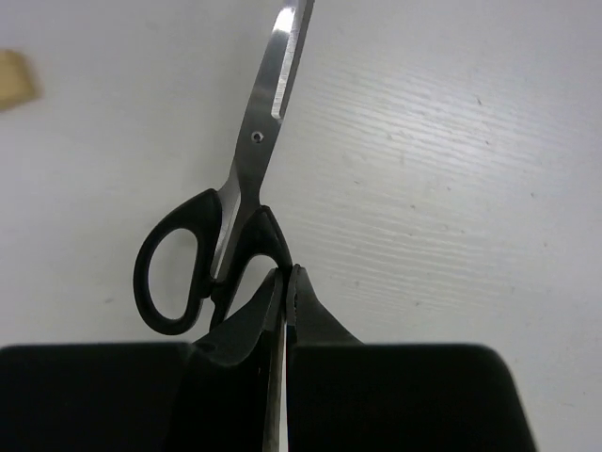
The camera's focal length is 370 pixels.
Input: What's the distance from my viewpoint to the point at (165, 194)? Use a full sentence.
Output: Measured from the camera, the point at (165, 194) is 7.6 inches away.
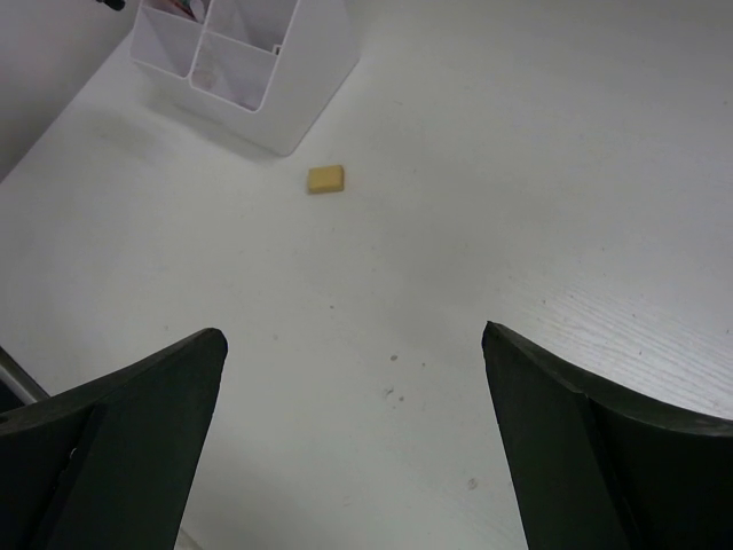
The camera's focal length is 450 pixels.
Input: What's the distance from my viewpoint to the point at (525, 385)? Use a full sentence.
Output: Measured from the camera, the point at (525, 385) is 4.3 inches away.
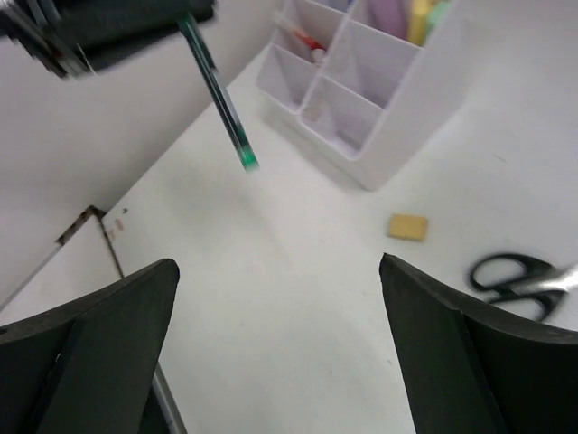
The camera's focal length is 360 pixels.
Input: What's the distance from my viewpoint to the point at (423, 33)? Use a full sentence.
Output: Measured from the camera, the point at (423, 33) is 12.1 inches away.
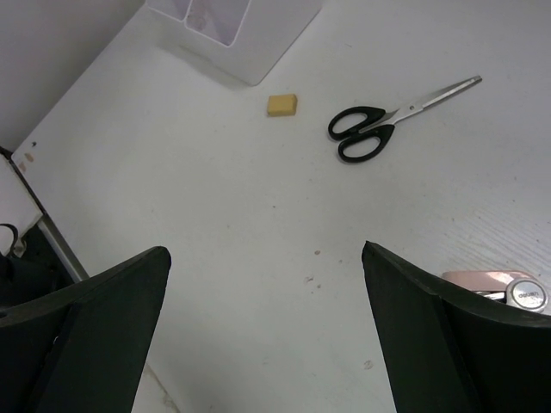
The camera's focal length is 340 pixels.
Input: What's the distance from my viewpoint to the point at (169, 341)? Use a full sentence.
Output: Measured from the camera, the point at (169, 341) is 14.1 inches away.
